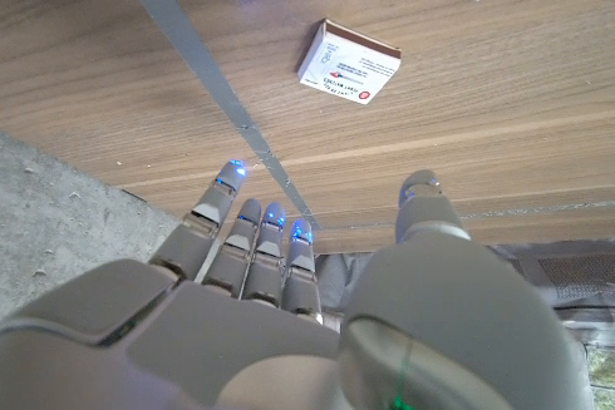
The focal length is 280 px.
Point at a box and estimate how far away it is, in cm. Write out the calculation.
Location: (350, 63)
Edges: (309, 48), (386, 81)
Size in pixels = √((386 - 309)² + (81 - 48)²) = 84 px
Real size ≈ 5.7 cm
Distance from the camera = focal length · real size / size in pixels = 280 · 5.7 / 84 = 19.0 cm
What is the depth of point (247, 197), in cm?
39.9
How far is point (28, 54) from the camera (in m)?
0.179
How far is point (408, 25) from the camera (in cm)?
16.2
